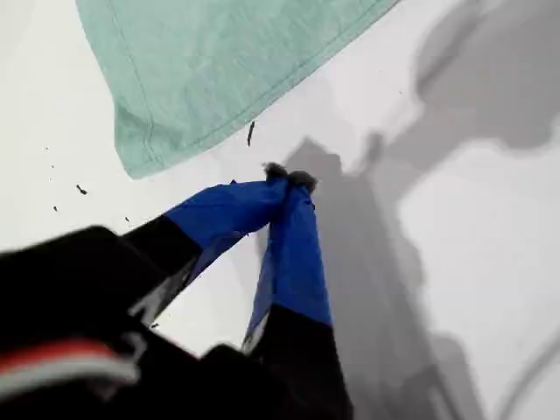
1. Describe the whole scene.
A gripper with blue-covered fingers and dark tips reaches over a white surface, its fingers nearly closed. A pale green cloth lies at the top, with small dark specks scattered nearby. Grey shadows fall across the right side.
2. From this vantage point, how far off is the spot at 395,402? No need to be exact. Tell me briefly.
The range from the camera to the spot at 395,402 is 177 mm.
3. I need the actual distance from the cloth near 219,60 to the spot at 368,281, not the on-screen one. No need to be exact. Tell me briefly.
The distance from the cloth near 219,60 to the spot at 368,281 is 118 mm.
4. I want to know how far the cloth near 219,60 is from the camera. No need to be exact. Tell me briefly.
Looking through the camera, the cloth near 219,60 is about 196 mm away.
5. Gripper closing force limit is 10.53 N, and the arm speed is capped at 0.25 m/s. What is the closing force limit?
10.53 N
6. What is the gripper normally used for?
Grasping and moving objects
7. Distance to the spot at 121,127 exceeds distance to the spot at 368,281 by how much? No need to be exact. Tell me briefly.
In this image, the spot at 121,127 is behind the spot at 368,281 by roughly 65 mm.
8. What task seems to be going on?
The gripper seems to be handling or picking up something near a cloth on a flat surface.
